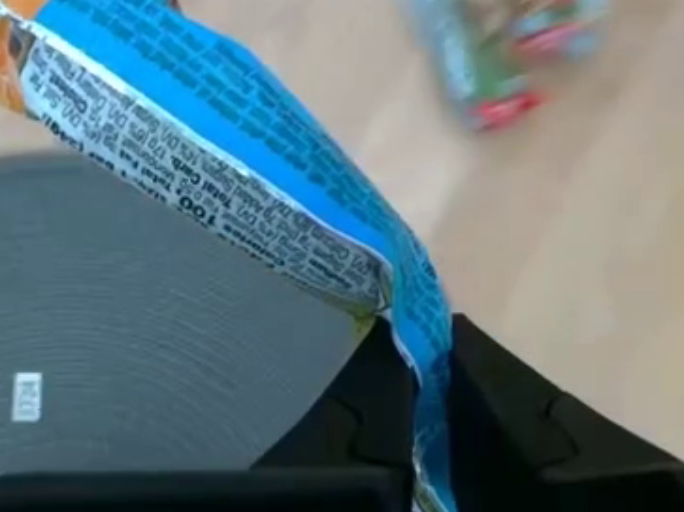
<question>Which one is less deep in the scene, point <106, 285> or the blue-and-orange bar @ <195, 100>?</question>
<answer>The blue-and-orange bar @ <195, 100></answer>
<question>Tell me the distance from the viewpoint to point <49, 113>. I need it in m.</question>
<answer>0.084 metres</answer>
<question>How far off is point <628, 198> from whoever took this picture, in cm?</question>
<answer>28.2 centimetres</answer>
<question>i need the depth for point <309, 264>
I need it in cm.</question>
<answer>8.8 centimetres</answer>
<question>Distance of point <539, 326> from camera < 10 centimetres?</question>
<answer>No</answer>
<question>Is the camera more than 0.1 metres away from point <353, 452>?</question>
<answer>No</answer>
